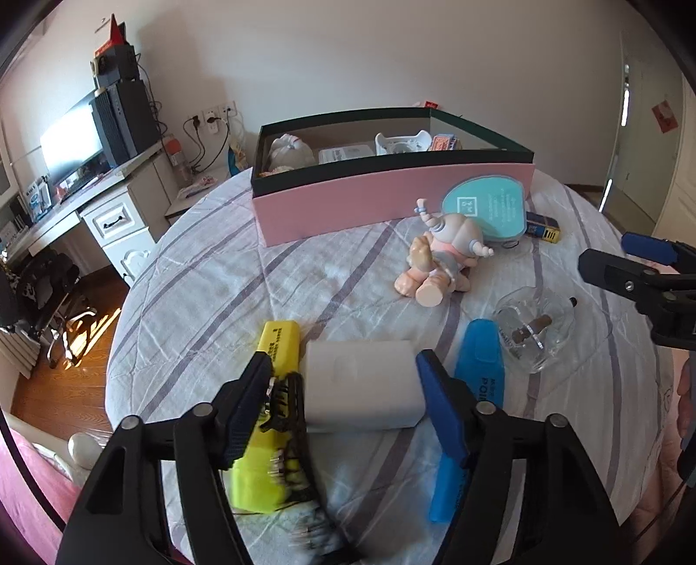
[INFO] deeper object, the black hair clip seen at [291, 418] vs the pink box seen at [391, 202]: The pink box
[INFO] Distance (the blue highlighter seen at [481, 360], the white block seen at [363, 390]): 58 mm
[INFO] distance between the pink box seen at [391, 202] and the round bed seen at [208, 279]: 160 mm
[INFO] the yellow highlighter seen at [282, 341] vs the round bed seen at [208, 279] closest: The yellow highlighter
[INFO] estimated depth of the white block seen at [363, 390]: 102 mm
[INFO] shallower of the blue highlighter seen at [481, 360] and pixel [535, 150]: The blue highlighter seen at [481, 360]
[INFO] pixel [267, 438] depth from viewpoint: 91 mm
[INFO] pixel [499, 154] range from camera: 204 mm
